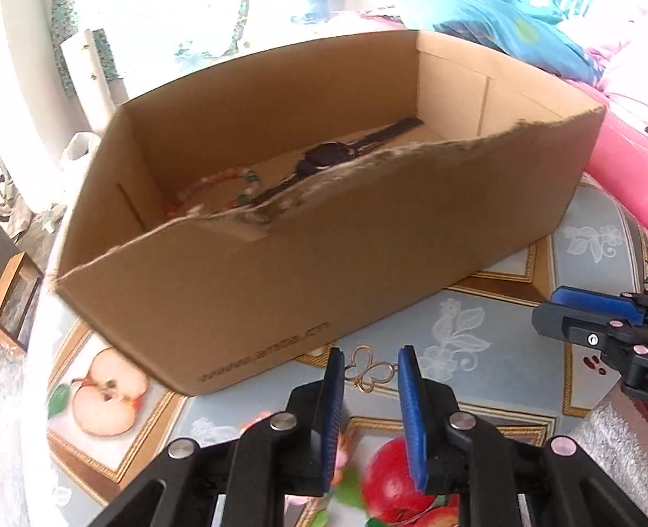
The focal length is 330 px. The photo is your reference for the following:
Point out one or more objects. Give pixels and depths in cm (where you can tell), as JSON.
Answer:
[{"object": "dark watch", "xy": [330, 156], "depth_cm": 28.9}, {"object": "beaded bracelet", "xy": [213, 180]}, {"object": "cardboard box", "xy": [313, 262], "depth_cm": 12.9}]

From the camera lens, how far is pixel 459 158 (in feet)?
0.388

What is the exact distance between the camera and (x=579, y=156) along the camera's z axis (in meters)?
0.155

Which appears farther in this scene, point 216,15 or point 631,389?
point 216,15

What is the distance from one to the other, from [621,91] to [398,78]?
415mm

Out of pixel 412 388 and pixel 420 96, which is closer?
pixel 412 388

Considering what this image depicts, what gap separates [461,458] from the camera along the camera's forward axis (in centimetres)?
6.2

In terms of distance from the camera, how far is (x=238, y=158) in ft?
1.007

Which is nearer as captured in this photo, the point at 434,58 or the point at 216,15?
the point at 434,58

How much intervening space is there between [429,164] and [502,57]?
0.174 meters

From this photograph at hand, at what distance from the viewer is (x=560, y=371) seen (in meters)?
0.150

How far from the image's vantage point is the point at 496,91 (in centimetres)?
21.7

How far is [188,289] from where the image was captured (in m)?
0.113

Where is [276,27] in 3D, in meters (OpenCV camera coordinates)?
(-0.343, -1.468, 1.691)

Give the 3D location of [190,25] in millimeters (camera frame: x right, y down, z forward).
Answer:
(-842, -1403, 1489)

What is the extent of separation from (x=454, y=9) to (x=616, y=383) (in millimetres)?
544

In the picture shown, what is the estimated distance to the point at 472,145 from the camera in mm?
115

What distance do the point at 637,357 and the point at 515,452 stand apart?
0.078m
